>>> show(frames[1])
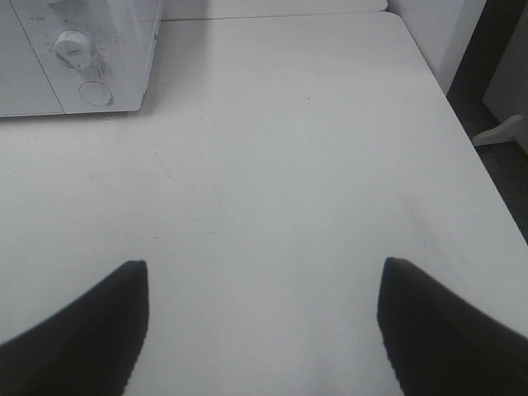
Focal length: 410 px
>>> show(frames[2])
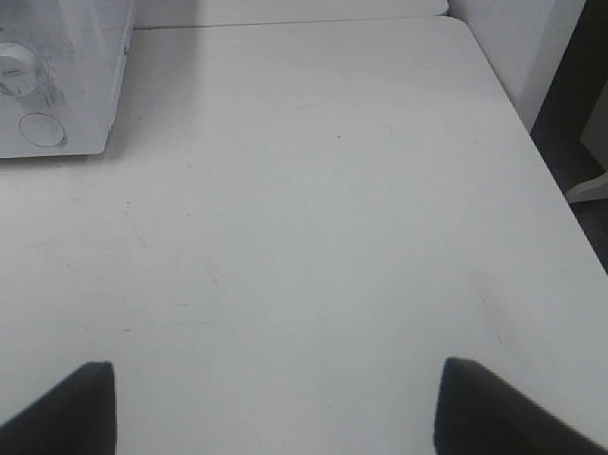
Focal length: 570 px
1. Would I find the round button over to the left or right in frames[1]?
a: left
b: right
a: left
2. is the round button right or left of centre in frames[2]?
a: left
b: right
a: left
